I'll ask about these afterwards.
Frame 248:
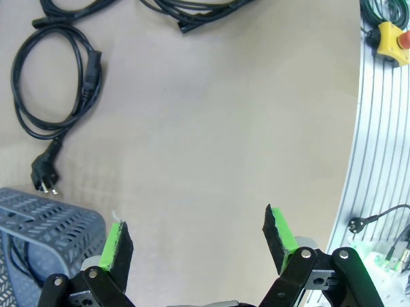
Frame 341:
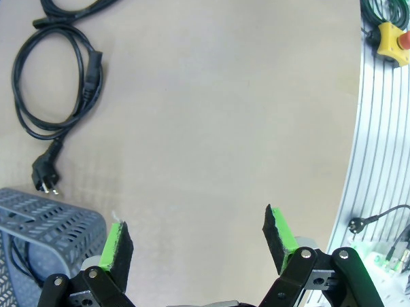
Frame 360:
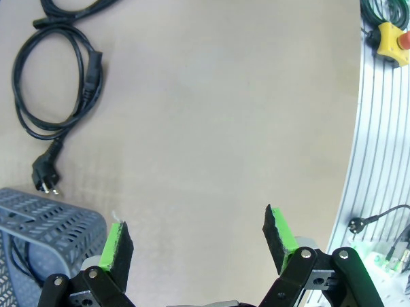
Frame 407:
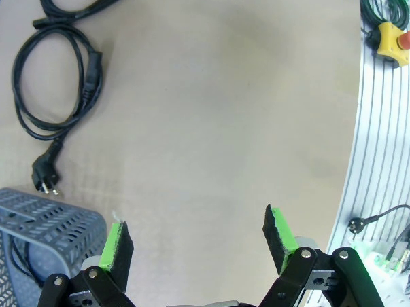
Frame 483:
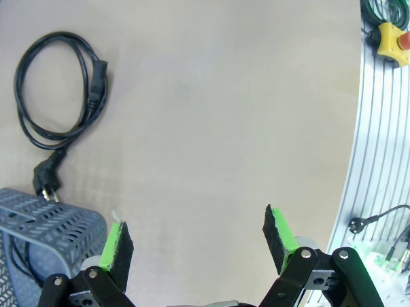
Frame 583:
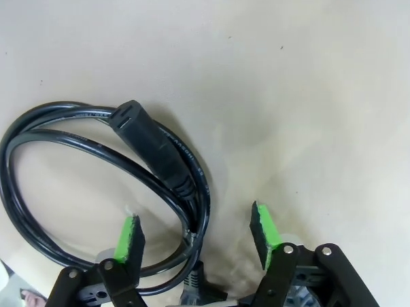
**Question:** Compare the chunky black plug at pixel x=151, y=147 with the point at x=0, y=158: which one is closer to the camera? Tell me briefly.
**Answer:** Should be the chunky black plug at pixel x=151, y=147.

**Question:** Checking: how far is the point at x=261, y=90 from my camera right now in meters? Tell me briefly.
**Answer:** Around 0.122 metres.

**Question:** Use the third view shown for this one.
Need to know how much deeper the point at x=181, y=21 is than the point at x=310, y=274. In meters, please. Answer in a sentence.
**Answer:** The point at x=181, y=21 is 0.189 metres farther back.

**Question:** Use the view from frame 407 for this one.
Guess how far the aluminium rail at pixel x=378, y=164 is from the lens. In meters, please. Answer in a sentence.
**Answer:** It's roughly 0.447 metres from the lens.

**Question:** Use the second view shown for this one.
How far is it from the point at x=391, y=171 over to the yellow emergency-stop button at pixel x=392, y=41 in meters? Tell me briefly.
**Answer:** Around 0.287 metres, point to point.

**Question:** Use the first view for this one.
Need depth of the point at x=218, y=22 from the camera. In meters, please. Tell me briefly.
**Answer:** Looks like 0.277 metres.

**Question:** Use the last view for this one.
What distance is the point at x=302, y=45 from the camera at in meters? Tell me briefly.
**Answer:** Looks like 0.111 metres.

